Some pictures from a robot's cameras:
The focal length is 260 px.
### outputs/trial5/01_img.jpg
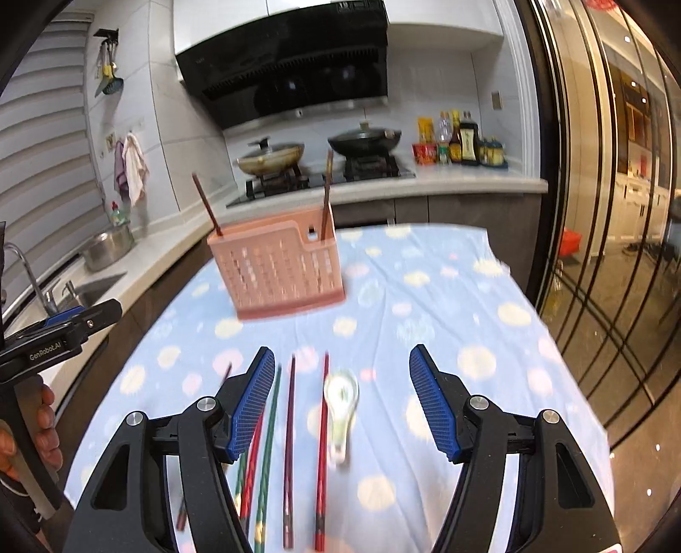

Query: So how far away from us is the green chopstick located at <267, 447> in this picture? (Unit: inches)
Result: 8.9
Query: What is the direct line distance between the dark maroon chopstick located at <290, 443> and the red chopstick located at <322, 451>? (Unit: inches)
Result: 1.4
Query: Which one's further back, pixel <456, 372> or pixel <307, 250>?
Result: pixel <307, 250>
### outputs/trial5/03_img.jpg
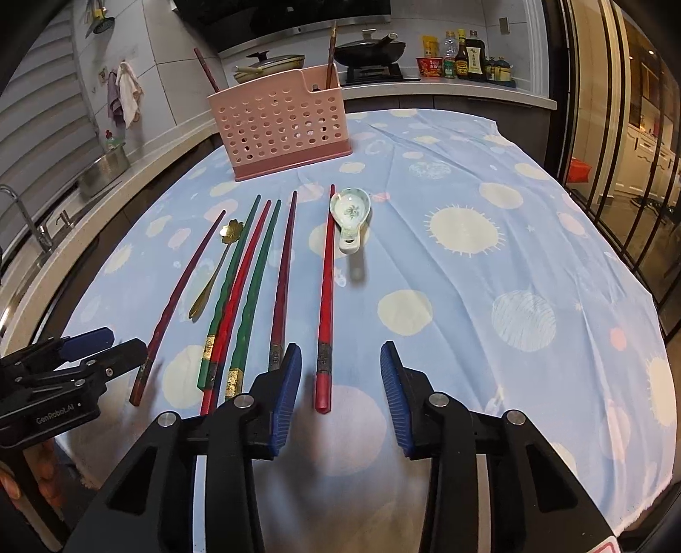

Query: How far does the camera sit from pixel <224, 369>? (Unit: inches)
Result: 5.8
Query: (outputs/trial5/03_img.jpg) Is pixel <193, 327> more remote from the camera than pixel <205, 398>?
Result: yes
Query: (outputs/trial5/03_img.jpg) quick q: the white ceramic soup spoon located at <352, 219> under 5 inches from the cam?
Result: no
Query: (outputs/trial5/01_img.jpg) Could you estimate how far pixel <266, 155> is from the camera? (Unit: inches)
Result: 37.6
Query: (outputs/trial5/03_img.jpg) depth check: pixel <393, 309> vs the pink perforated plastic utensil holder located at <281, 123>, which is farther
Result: pink perforated plastic utensil holder located at <281, 123>
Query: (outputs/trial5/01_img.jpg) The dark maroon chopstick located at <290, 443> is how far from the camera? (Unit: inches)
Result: 9.1
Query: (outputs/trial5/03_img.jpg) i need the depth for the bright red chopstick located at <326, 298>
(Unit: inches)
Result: 6.9
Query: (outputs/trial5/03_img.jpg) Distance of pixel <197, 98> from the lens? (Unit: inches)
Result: 32.4
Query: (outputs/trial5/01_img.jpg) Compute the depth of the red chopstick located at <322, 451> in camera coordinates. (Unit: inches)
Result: 8.6
